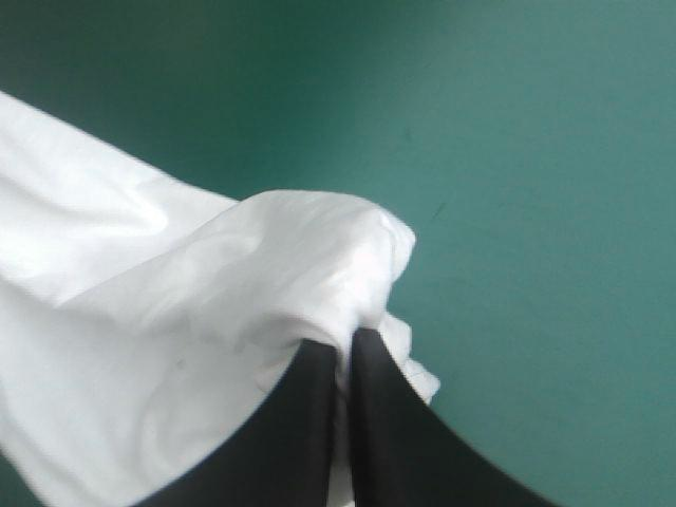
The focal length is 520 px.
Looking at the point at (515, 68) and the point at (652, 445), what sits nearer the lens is the point at (652, 445).
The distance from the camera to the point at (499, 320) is 0.312 meters.
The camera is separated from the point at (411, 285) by 0.320 meters.
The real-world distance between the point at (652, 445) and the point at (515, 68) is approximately 0.242 meters.
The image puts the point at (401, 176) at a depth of 0.338 meters.
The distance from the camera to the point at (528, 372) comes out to 0.304 meters.
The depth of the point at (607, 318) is 0.308 meters.
